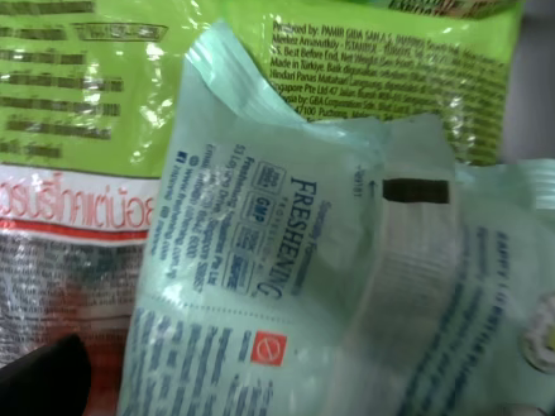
- Camera-to-surface at (295, 73) range?
(A) 14.8 cm
(B) 8.8 cm
(C) 5.2 cm
- B
- Estimate the real-world distance between the surface at (41, 206) and the surface at (373, 39).
(A) 8.0 cm
(B) 4.6 cm
- A
- How much distance separates the camera from the surface at (249, 127)?
(A) 1.7 cm
(B) 4.7 cm
(C) 2.8 cm
(D) 7.9 cm
- D
- What's the distance from my viewpoint to the surface at (41, 206)?
(A) 8.8 cm
(B) 20.7 cm
(C) 13.5 cm
- A
- Can you tell how far the surface at (27, 146) is from the camera?
(A) 5.4 cm
(B) 8.8 cm
(C) 3.3 cm
(D) 14.4 cm
- B
- For this image, determine the depth of the surface at (239, 137).
(A) 1.2 cm
(B) 7.6 cm
(C) 2.2 cm
(D) 4.1 cm
- B
- Is the separation between the surface at (115, 320) and the camera under 20 cm?
(A) No
(B) Yes
- B
